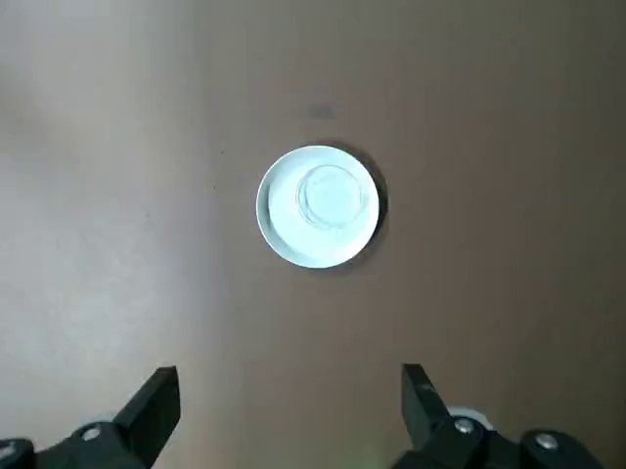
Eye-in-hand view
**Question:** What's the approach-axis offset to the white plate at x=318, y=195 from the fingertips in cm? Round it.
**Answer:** ~44 centimeters.

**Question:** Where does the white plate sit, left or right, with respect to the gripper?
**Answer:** Right.

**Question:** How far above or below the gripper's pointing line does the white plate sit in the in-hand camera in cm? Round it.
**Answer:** Up 7 centimeters.

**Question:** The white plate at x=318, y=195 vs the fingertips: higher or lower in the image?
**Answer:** Higher.

